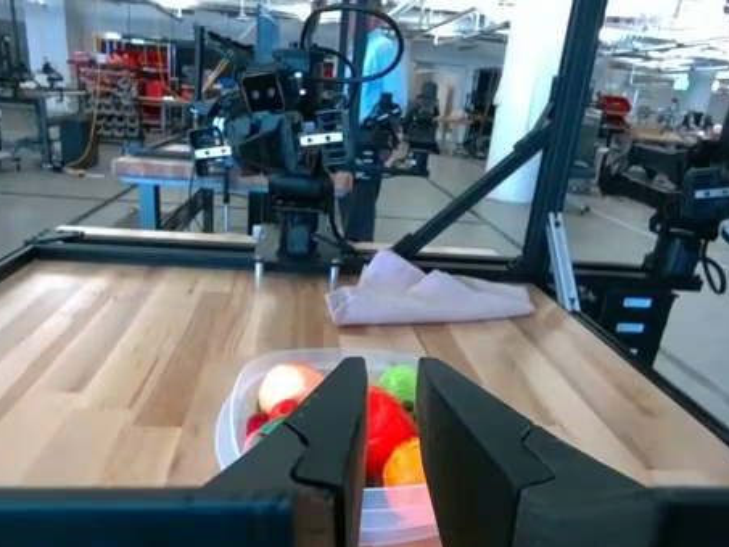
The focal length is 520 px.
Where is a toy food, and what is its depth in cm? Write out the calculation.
Location: (293, 378)
Edge pixels: (258, 395), (316, 371)
Span in the image = sqrt((316 - 258)**2 + (395 - 371)**2) = 63 px
Real span ~ 4.5 cm
Depth = focal length * real span / span in the image = 520 * 4.5 / 63 = 37.1 cm
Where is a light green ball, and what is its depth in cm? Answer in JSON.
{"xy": [398, 383], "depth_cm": 37.9}
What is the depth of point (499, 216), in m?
3.256
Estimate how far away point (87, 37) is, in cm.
443.9
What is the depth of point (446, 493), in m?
0.085
